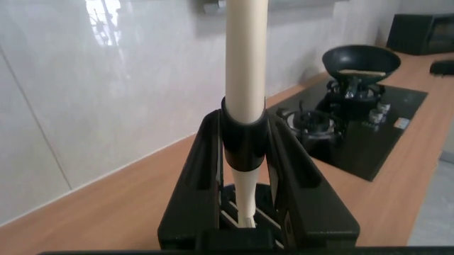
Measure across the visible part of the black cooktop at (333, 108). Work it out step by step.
True size: about 38.6 cm
Opposite edges: (298, 93), (399, 137)
Apparent size = sqrt((399 - 298)^2 + (137 - 93)^2) = 110 px
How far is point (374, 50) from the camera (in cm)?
90.3
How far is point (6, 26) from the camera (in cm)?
38.3
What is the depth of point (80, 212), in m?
0.51
